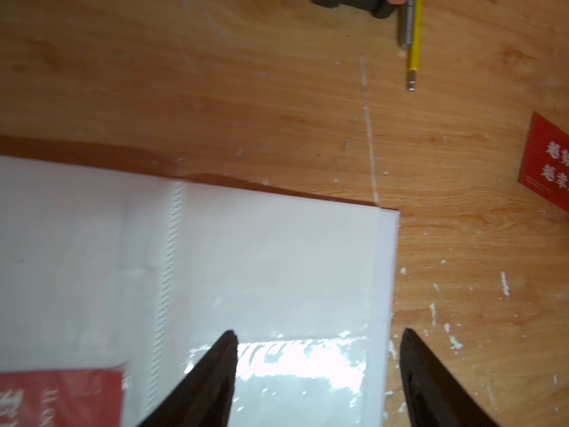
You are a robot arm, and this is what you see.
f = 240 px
Side offset from my fingertips to the red card @ [564, 169] in m? 0.329 right
Find the distance between the red card @ [564, 169] and the camera. Give it in m. 0.314
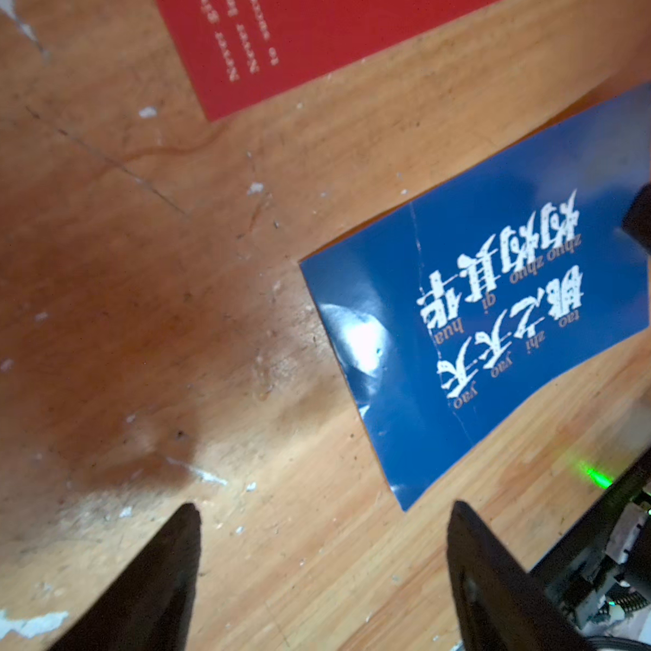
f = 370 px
Side offset from my fingertips to the sleeved red card @ [254, 48] in m? 0.015 left
Find the distance between the blue card @ [489, 286] and the camera. Give it in m. 0.136
